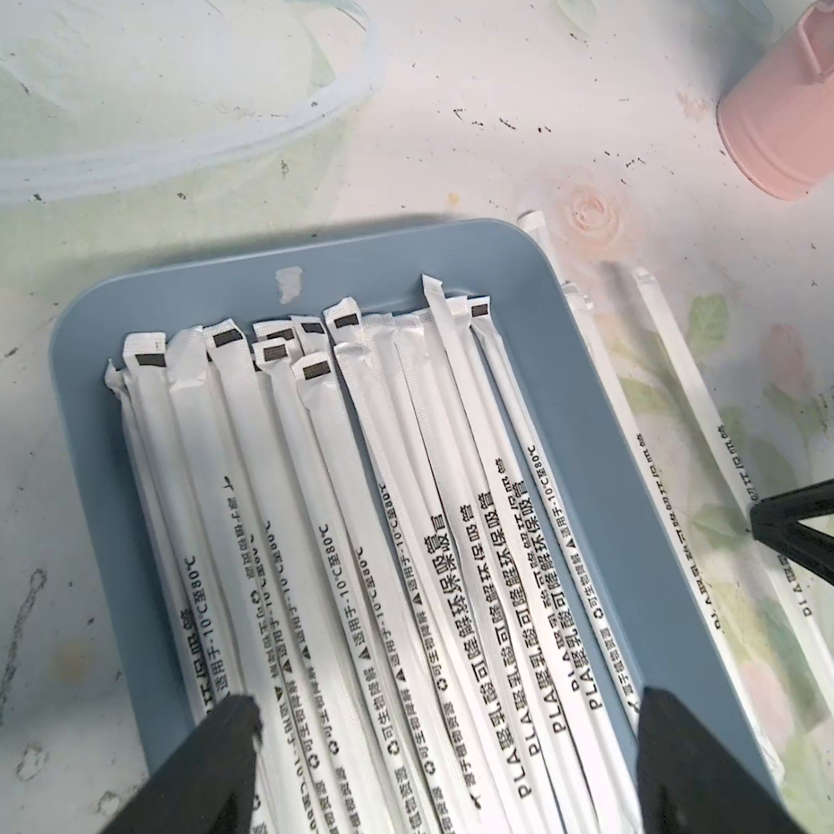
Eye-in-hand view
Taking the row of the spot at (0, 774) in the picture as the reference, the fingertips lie above it.
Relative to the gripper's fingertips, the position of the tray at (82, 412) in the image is higher.
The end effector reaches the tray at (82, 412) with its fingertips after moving 113 mm left, 7 mm up and 86 mm forward.
